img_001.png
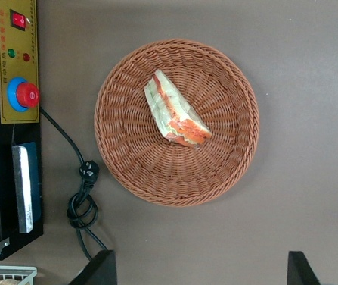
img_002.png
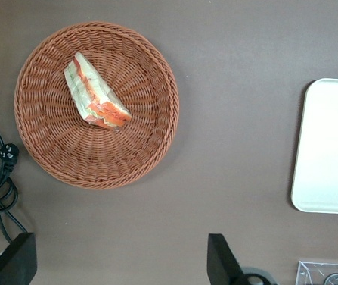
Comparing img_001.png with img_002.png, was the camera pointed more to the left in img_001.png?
yes

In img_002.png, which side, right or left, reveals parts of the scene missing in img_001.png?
right

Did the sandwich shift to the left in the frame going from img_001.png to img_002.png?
yes

